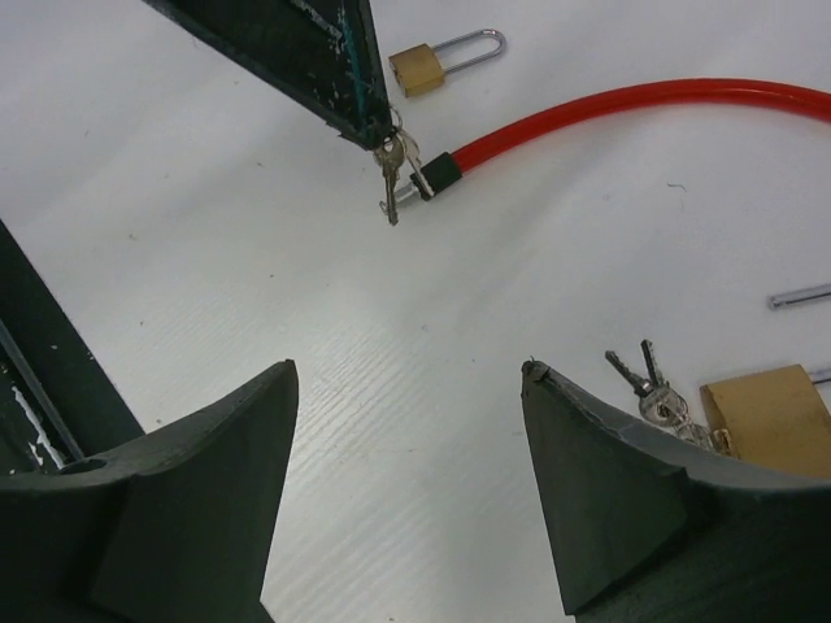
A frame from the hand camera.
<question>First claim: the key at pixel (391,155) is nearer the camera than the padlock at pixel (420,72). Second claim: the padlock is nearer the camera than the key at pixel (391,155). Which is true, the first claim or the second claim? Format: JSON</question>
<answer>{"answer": "the first claim"}</answer>
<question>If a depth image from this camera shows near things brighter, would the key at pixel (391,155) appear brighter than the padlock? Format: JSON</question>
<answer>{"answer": "yes"}</answer>
